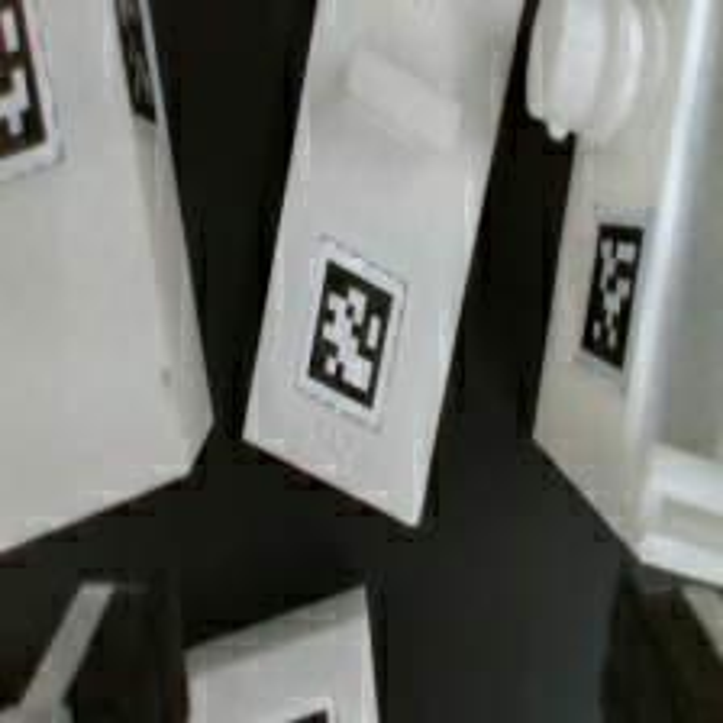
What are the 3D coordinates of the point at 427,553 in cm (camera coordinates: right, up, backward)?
(2.0, -3.6, -16.6)

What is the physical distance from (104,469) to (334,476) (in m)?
0.06

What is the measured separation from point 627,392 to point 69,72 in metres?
0.14

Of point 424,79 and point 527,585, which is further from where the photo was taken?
point 527,585

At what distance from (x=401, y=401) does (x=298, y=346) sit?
0.101 ft

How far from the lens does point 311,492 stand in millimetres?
161

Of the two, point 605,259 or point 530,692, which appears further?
point 530,692

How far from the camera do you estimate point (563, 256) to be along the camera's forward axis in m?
0.16

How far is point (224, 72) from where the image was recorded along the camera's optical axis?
147 millimetres

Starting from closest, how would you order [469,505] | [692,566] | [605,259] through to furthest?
[692,566], [605,259], [469,505]

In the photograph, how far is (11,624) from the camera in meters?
0.16

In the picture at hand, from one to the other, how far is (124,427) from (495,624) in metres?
0.12

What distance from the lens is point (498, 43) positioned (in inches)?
5.59

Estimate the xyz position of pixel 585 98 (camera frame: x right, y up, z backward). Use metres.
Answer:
(0.052, 0.035, -0.122)

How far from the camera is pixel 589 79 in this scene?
121mm

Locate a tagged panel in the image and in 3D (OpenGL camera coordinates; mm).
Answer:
(369, 285), at (1, 11, -143)

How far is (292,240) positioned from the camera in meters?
0.14

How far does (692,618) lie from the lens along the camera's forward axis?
2.95 inches
